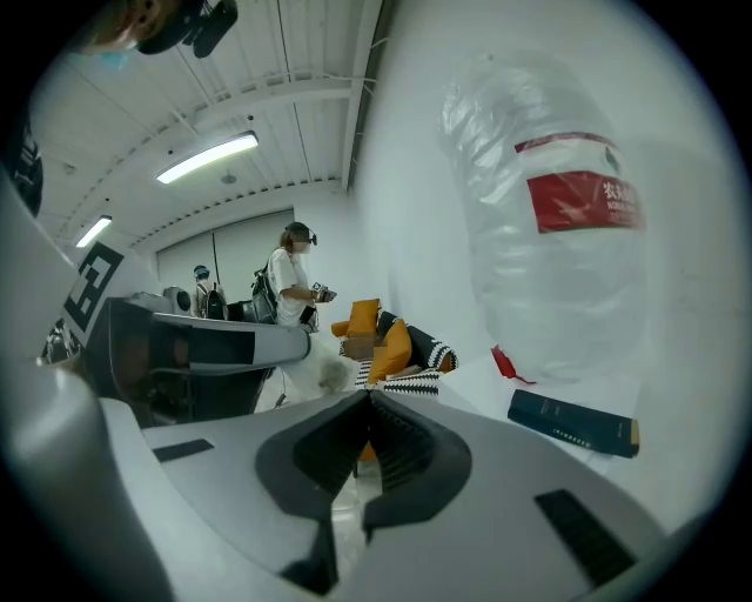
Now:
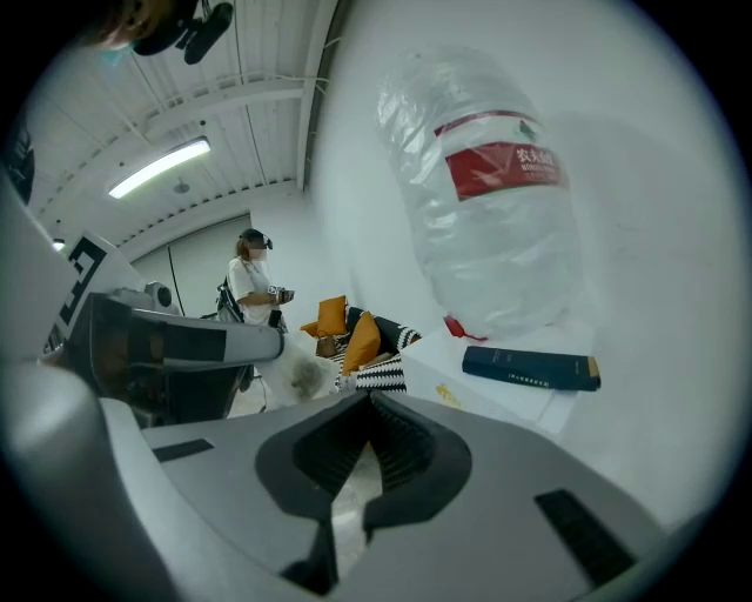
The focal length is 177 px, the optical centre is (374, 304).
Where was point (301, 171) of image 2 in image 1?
[346, 170]
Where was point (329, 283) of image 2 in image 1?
[367, 285]
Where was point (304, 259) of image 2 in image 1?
[343, 257]
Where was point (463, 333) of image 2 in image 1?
[514, 374]
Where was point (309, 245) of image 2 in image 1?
[349, 244]
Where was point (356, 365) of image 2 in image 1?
[383, 373]
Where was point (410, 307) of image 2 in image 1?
[448, 322]
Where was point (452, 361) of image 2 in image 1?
[499, 404]
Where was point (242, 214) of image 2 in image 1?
[286, 209]
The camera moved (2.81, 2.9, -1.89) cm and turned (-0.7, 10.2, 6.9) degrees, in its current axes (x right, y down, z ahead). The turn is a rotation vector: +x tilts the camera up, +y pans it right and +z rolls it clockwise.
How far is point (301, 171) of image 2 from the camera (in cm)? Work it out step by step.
Same point in image 1: (346, 170)
Lens distortion: too large to triangulate
Depth by eye ≈ 207.9 cm
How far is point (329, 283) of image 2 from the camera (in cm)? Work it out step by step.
Same point in image 1: (367, 285)
Lens distortion: small
With the camera's turn undone = (367, 285) rotated by (0.7, -10.2, -6.9) degrees = (332, 285)
Shift in x = 332 - 329 = 3 px, too small to triangulate
Depth by eye ≈ 280.2 cm
